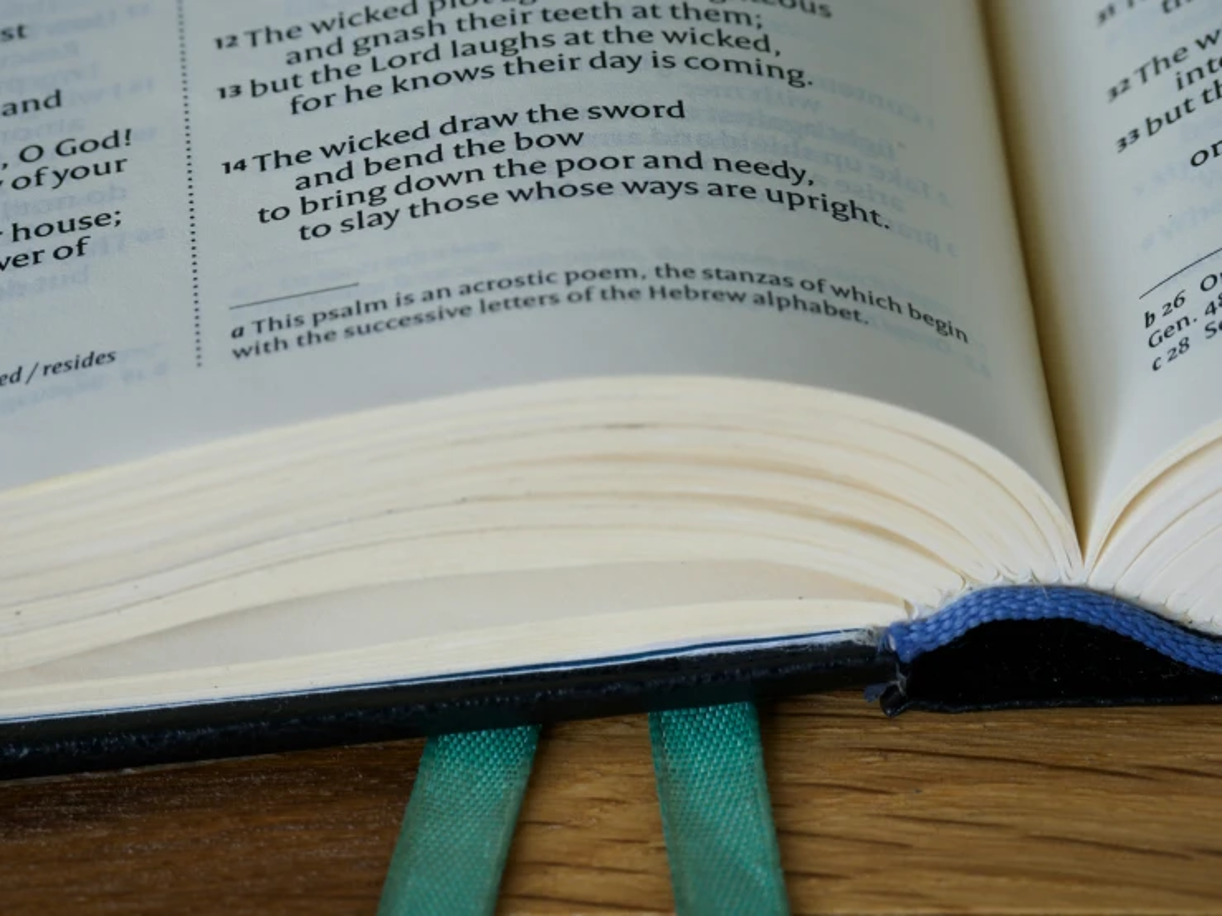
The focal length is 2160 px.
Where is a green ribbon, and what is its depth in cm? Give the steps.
Position in the image: (716, 812)
Edges: (696, 710), (736, 911)
Apparent span = √((736 − 696)² + (911 − 710)²) = 205 px
True span ≈ 1.5 cm
Depth = focal length × true span ÷ apparent span = 2160 × 1.5 ÷ 205 = 15.8 cm
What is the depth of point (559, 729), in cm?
16.5
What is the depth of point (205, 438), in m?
0.154
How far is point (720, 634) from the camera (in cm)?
16.0
